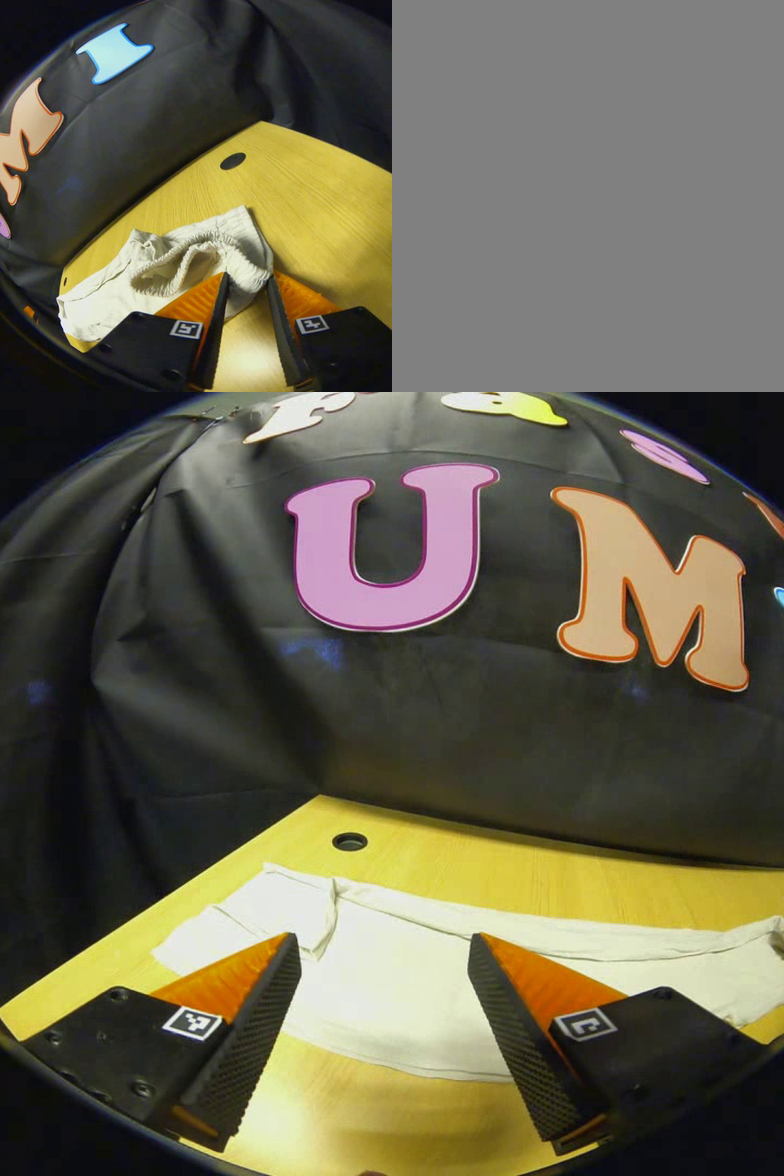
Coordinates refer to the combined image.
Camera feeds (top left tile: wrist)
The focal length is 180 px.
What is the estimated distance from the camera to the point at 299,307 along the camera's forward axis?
2.71 inches

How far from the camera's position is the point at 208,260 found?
16.7 cm

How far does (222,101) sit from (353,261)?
1.426 ft

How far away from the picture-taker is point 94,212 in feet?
1.56

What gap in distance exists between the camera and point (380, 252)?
0.08 metres

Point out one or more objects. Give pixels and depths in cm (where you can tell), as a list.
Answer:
- elastic waistband [203,253]
- desk [357,218]: 11.4 cm
- trousers [109,306]

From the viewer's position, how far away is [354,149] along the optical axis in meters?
0.38

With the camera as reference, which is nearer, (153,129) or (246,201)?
(246,201)

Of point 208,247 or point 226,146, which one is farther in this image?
point 226,146

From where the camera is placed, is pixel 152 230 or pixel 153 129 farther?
pixel 153 129

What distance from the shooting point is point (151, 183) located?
0.47 meters

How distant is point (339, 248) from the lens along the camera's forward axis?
0.363 feet

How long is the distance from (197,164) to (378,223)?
15.07 inches

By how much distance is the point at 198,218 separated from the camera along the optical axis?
265 millimetres

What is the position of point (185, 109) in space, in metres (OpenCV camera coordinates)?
(-0.036, -0.227, 0.370)

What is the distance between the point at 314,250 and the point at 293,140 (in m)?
0.23

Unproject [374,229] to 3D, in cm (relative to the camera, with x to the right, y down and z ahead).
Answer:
(15.5, 3.4, 9.4)

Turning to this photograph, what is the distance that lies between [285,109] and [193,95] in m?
0.26
